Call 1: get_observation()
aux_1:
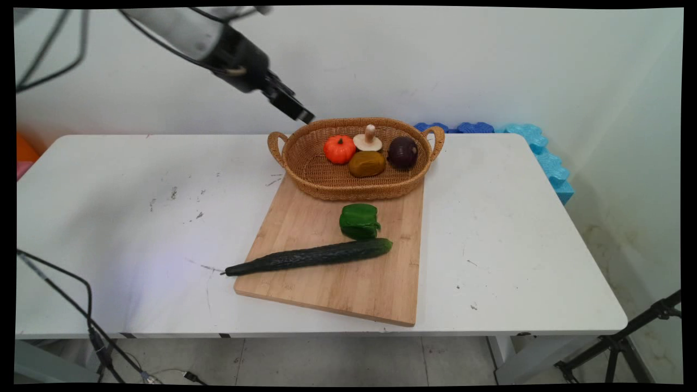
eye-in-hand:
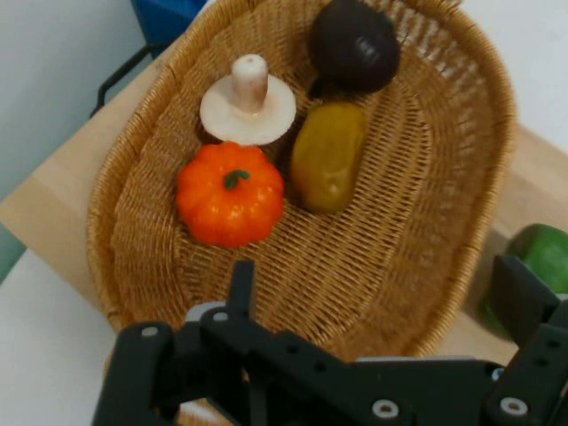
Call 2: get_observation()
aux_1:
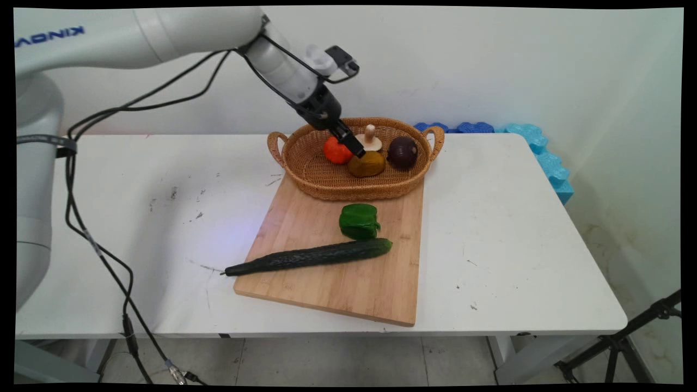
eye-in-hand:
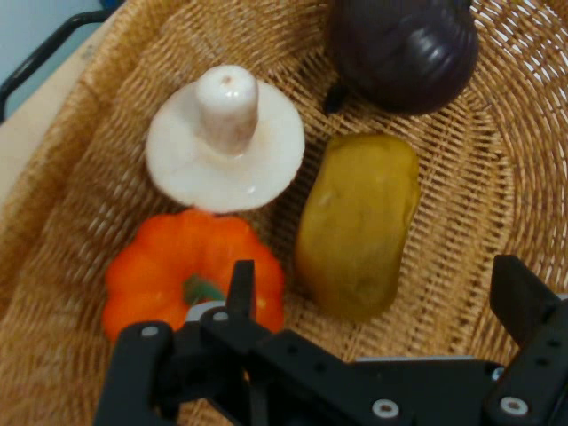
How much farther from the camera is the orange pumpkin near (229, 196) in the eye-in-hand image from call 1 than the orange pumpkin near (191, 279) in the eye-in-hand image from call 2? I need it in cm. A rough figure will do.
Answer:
16 cm
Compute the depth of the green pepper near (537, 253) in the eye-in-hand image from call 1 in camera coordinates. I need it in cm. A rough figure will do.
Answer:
about 38 cm
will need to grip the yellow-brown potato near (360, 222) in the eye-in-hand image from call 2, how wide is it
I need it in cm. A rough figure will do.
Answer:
about 5 cm
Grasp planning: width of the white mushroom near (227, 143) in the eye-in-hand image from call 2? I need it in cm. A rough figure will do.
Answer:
about 8 cm
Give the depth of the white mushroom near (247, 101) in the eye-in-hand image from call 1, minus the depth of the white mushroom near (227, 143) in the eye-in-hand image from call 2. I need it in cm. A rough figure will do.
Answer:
17 cm
